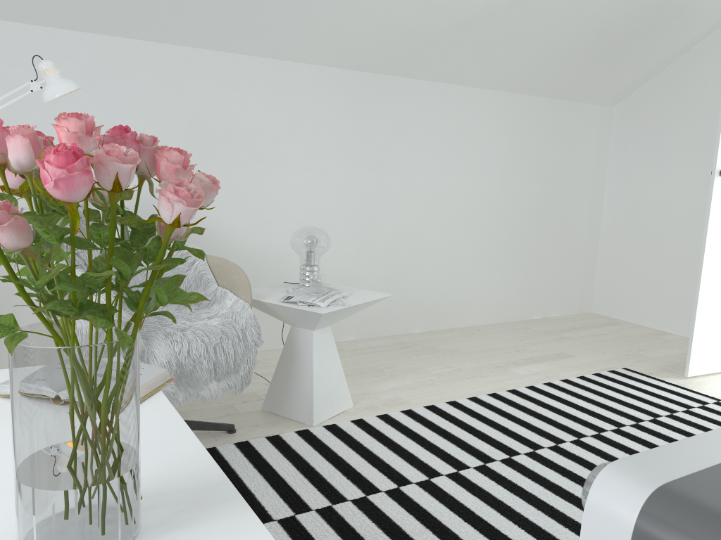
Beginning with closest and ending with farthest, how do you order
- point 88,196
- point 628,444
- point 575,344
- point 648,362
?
point 88,196 < point 628,444 < point 648,362 < point 575,344

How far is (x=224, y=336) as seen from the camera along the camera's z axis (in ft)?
7.35

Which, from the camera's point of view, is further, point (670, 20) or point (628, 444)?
point (670, 20)

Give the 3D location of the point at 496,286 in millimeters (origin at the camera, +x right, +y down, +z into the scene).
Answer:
(971, 119, 4472)

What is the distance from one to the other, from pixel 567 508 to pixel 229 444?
48.2 inches

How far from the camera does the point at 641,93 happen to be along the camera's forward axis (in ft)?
15.1

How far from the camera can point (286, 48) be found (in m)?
3.30

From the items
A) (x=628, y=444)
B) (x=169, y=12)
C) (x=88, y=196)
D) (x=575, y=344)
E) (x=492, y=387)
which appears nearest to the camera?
(x=88, y=196)

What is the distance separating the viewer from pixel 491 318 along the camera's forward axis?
450 cm

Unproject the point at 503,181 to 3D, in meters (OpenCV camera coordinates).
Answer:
(0.99, -0.62, 4.35)

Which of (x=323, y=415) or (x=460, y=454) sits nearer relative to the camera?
(x=460, y=454)

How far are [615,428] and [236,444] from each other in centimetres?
161

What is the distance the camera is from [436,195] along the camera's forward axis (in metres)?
4.07

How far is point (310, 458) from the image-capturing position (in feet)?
7.50

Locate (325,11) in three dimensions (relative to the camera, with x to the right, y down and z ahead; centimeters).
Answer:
(-17, -129, 311)

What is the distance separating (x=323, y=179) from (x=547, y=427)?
184 cm

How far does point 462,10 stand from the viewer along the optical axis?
11.0 ft

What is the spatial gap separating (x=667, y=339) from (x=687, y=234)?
0.75 m

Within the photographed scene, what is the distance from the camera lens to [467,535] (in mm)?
1848

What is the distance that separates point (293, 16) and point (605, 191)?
9.74 ft

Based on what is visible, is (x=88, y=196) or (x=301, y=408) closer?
(x=88, y=196)

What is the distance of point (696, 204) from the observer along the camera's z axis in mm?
4294

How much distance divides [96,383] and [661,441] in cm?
245
